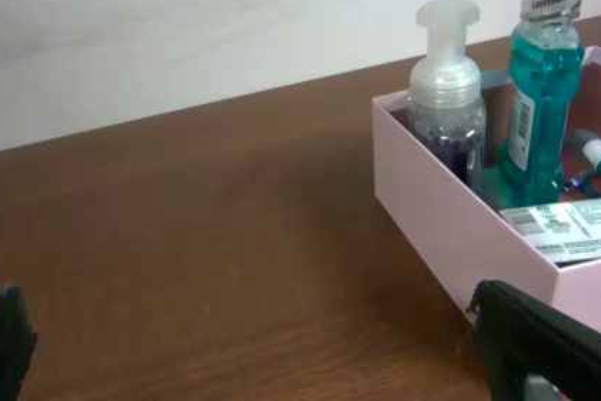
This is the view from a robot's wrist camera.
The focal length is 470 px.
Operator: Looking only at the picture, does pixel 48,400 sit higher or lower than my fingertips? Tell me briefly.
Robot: Pixel 48,400 is lower in the picture.
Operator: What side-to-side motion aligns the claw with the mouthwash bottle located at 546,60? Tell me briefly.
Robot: I'd say 7.2 inches right.
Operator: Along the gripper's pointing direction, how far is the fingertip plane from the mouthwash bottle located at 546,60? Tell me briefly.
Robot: 8.4 inches ahead.
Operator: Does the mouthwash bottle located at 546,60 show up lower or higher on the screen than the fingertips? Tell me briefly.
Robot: In the picture, the mouthwash bottle located at 546,60 appears higher than the fingertips.
